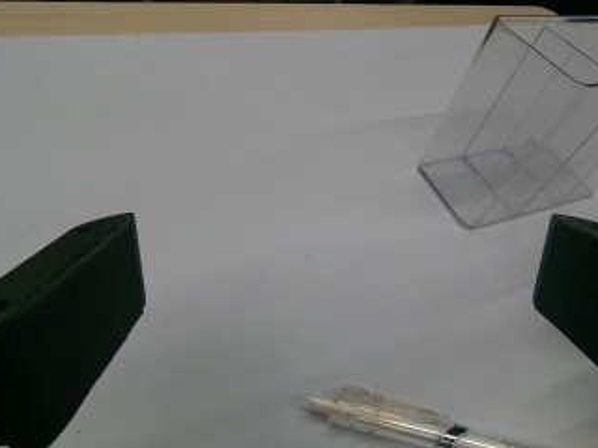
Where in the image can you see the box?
(541, 120)
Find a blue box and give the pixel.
Not found.
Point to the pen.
(393, 420)
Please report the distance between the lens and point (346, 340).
188 mm.
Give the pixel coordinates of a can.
Can not visible.
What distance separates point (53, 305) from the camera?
64 mm.
